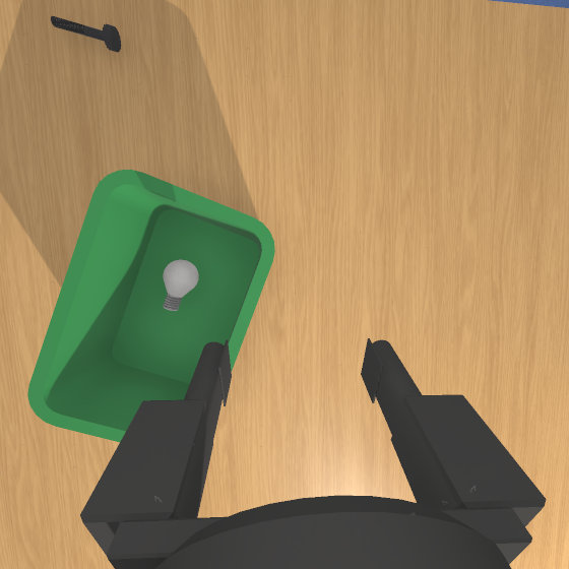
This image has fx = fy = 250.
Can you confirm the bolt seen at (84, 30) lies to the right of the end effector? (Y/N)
N
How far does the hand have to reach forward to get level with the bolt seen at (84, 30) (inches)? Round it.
The bolt seen at (84, 30) is 6 in ahead.
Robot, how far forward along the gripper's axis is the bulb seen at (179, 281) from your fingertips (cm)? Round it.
8 cm more.
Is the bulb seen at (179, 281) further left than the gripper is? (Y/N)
Y
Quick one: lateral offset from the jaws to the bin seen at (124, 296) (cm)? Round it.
I'd say 13 cm left.
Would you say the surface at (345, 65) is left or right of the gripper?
Right!
